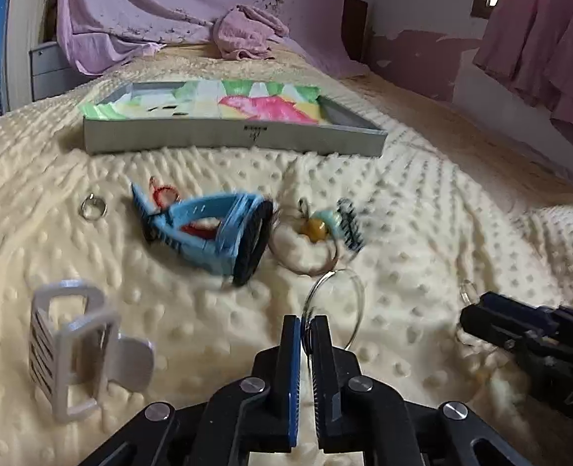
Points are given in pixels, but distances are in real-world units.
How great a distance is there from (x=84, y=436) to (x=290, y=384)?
0.367 ft

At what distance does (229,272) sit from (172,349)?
0.059m

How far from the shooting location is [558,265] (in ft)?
0.901

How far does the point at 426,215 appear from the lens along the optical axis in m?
0.259

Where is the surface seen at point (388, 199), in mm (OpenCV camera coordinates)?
(93, -32, 270)

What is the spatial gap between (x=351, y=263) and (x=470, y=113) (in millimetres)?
1281

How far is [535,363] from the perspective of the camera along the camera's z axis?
102mm

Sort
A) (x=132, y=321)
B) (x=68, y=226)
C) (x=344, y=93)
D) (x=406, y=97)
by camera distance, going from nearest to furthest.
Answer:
(x=132, y=321) < (x=68, y=226) < (x=344, y=93) < (x=406, y=97)

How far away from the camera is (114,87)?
47.2cm

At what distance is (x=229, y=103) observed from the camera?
46.6 centimetres

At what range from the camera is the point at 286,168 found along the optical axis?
11.35 inches

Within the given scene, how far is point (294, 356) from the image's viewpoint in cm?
8.8

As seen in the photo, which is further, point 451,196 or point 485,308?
point 451,196

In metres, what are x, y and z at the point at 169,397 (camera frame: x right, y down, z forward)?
(-0.052, 0.071, 0.113)

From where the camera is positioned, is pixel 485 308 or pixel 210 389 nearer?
pixel 210 389

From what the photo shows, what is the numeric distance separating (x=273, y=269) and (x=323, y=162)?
16.2 cm

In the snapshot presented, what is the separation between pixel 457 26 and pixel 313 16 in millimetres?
863

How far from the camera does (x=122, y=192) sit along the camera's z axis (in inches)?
8.64

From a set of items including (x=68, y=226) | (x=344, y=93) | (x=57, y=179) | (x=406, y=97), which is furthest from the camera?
(x=406, y=97)

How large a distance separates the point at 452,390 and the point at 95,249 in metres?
0.230

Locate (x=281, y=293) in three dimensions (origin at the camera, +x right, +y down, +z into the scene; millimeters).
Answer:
(-3, 33, 167)

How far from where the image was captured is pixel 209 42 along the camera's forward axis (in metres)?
1.194

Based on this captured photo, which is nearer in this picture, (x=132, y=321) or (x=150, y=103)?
(x=132, y=321)
